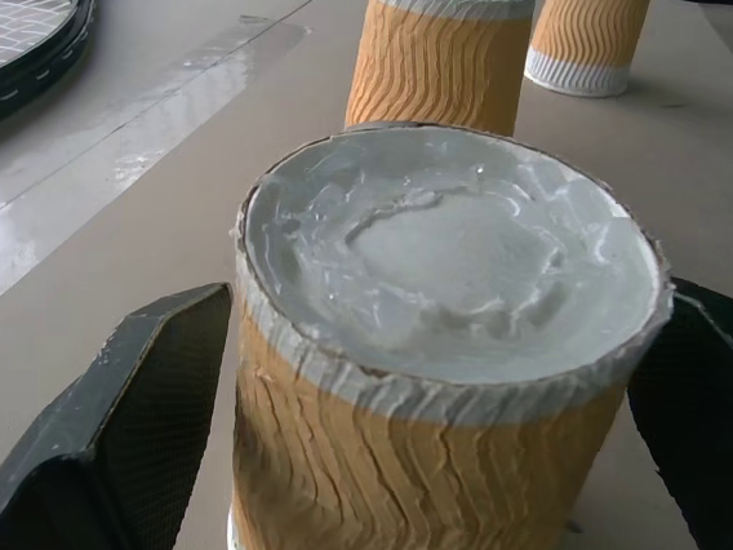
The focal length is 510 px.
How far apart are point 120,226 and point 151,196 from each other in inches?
0.79

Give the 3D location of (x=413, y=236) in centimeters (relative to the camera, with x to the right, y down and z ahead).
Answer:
(0.6, -0.5, 6.8)

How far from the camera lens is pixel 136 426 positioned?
0.207 ft

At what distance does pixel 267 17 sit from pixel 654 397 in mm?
370

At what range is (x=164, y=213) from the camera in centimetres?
18.7

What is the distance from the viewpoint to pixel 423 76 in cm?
15.0

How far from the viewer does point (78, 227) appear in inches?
6.98

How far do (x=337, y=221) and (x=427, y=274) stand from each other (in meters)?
0.01

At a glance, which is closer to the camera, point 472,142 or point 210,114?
point 472,142

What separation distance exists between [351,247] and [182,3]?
39.2 centimetres

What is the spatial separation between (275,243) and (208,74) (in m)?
0.26

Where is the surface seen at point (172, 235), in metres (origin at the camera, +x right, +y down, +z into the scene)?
(-0.068, -0.014, 0.178)

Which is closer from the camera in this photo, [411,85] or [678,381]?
[678,381]

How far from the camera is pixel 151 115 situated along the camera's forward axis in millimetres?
242

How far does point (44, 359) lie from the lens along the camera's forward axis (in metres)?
0.14

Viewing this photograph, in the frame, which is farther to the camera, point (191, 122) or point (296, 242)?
point (191, 122)

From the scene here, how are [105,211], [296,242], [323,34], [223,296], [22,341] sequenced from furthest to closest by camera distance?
[323,34], [105,211], [22,341], [223,296], [296,242]

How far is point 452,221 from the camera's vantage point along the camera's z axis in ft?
0.23

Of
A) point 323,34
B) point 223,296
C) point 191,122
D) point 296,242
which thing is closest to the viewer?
point 296,242

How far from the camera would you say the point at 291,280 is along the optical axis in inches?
2.37

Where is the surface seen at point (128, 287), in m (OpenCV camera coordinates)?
(-0.074, 0.004, 0.158)

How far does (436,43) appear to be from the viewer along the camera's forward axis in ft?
0.47

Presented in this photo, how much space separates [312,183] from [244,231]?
0.046 feet
